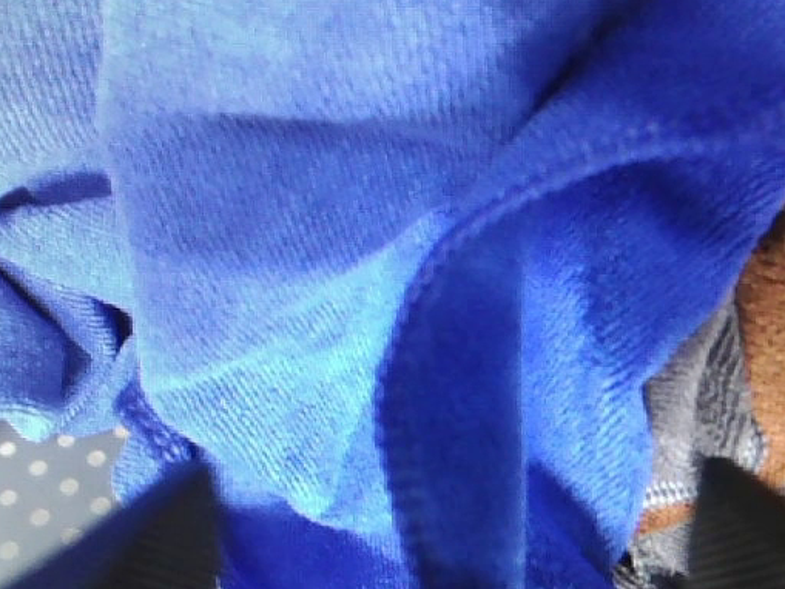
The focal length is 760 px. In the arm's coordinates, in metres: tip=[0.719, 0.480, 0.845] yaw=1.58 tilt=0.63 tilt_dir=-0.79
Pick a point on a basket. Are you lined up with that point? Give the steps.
Basket: at (25, 460)
Spot straight below the gripper: (531, 378)
Gap right in the picture: about -0.127 m
Gap up in the picture: about -0.070 m
Picture right, in the arm's axes = (cos(yaw), sin(yaw)) = (cos(1.58), sin(1.58)) = (-0.009, 1.000)
Picture up, in the arm's axes = (-sin(yaw), cos(yaw)) = (-1.000, -0.009)
Move = gap right * picture right + gap up * picture up = -0.127 * (-0.009, 1.000) + (-0.070) * (-1.000, -0.009) = (0.071, -0.126) m
Goal = tip + move = (0.719, 0.480) + (0.071, -0.126) = (0.790, 0.354) m
Length of the move = sqrt(0.071^2 + (-0.126)^2) = 0.145 m
Lined up (within 0.02 m)? 0.145 >= 0.02, so no
